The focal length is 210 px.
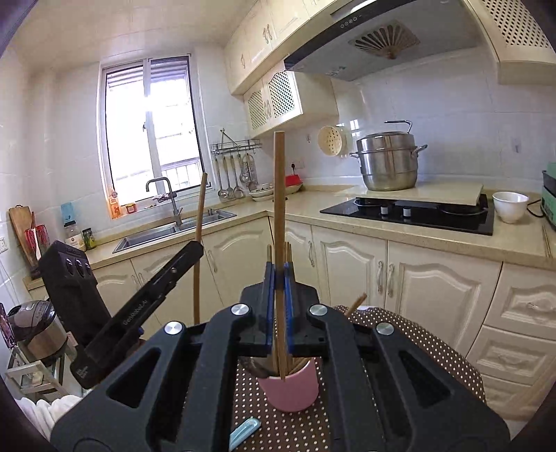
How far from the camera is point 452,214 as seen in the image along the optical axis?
588 mm

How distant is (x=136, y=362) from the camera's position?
45mm

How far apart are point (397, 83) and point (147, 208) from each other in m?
1.90

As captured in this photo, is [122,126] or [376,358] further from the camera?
[122,126]

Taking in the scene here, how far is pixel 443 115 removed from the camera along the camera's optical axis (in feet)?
2.41

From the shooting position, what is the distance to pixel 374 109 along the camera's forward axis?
108.9cm

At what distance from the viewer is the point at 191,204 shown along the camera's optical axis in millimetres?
1625

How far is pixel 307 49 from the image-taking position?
0.74 meters

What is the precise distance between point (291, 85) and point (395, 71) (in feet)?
2.14

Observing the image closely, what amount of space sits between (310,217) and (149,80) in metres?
1.81

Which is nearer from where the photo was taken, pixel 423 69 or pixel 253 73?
pixel 423 69

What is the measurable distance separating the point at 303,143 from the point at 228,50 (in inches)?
45.53

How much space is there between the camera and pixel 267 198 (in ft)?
5.68

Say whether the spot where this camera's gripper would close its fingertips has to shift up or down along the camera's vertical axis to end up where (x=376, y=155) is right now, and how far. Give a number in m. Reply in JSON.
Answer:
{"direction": "up", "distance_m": 0.283}

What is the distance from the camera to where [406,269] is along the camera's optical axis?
590 mm

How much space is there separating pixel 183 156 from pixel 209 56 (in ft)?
3.30

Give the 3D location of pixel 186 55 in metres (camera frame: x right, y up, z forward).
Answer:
(-0.882, 1.515, 1.473)

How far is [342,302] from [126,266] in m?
1.12

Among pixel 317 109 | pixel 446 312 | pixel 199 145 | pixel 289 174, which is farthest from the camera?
pixel 289 174

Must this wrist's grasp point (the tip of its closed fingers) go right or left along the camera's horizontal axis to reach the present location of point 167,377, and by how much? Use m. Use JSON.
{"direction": "left", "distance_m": 0.034}

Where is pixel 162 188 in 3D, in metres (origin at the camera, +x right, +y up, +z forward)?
(-0.943, 0.208, 1.546)

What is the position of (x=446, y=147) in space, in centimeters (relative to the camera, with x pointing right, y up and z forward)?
(83.3, 33.4, 78.5)

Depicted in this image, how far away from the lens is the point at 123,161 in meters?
1.39

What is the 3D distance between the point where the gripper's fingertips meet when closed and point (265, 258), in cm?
124.4

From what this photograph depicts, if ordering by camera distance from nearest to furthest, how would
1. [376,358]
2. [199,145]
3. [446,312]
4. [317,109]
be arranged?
[376,358] < [446,312] < [317,109] < [199,145]

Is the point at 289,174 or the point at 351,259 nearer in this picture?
the point at 351,259

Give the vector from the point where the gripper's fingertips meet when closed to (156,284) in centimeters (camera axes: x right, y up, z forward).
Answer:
(-9.1, -1.5, 0.3)
